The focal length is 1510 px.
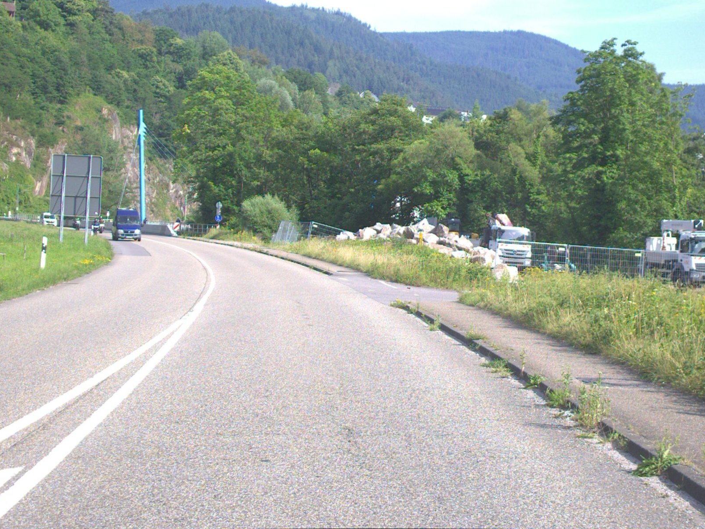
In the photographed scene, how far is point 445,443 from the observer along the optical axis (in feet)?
37.5

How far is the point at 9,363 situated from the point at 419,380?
4.95m

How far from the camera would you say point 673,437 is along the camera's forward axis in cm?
1102

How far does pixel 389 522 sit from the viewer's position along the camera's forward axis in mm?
8388

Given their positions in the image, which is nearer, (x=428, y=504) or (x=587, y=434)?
(x=428, y=504)

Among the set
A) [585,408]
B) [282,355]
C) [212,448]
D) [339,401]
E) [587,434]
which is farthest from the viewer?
[282,355]

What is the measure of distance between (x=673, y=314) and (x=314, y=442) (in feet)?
28.2

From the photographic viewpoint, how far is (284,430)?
12.1 metres

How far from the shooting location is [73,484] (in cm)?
945

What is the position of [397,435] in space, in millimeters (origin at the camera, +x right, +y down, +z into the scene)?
(356, 1347, 11996)

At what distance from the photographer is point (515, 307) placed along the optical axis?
2785 centimetres

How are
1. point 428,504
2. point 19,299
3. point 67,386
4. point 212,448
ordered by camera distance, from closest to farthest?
point 428,504
point 212,448
point 67,386
point 19,299

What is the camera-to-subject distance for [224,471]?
32.9 feet

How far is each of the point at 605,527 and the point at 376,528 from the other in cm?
126

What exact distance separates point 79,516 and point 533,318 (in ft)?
56.8

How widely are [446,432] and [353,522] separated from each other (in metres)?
3.93

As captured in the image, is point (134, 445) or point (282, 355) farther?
point (282, 355)

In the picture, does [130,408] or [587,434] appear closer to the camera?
[587,434]

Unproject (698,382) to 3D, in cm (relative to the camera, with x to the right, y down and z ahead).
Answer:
(332, 113, 1447)

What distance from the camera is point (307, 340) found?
22.1m

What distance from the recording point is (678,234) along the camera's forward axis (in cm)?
7908

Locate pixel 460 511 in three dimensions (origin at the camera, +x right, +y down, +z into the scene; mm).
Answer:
(611, 1382, 8520)

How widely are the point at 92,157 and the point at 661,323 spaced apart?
59865 mm
